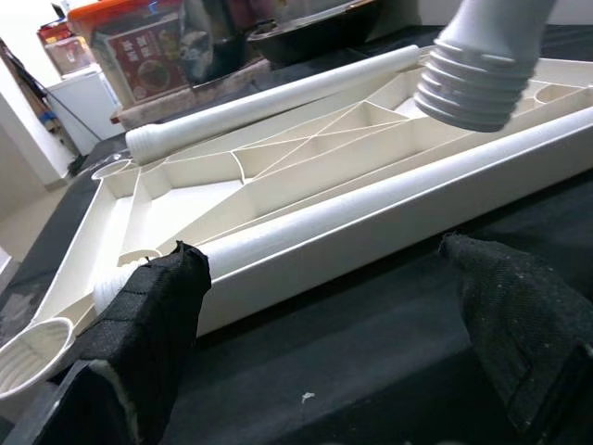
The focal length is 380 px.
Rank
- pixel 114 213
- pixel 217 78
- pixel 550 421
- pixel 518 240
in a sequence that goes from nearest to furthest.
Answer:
pixel 550 421 → pixel 518 240 → pixel 114 213 → pixel 217 78

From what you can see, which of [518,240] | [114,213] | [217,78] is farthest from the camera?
[217,78]

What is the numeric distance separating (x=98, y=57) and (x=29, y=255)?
32.81 inches

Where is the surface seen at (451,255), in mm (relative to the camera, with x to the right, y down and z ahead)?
(41, 9, 102)

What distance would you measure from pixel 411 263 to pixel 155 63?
3.548ft

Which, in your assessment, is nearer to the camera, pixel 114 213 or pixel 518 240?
pixel 518 240

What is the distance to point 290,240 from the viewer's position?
0.663ft

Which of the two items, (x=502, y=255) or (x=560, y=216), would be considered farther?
(x=560, y=216)

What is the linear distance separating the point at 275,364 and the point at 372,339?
0.173 ft

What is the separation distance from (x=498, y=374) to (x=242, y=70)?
116.8cm

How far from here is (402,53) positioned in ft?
1.577

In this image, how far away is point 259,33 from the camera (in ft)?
3.142

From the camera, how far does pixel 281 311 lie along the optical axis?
228 millimetres

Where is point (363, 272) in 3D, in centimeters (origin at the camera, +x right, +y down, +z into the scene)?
(3.8, 3.1, 23.5)

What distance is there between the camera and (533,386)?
0.225ft

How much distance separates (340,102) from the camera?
493 millimetres

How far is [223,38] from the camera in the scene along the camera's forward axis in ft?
3.641

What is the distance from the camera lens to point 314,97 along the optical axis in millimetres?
490

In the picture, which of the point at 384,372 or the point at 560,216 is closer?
the point at 384,372

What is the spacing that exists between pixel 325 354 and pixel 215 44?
110.3 cm

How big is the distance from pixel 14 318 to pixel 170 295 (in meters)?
0.321

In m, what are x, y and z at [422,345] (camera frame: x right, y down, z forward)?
(0.059, 0.061, 0.185)

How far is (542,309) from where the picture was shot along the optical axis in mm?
67
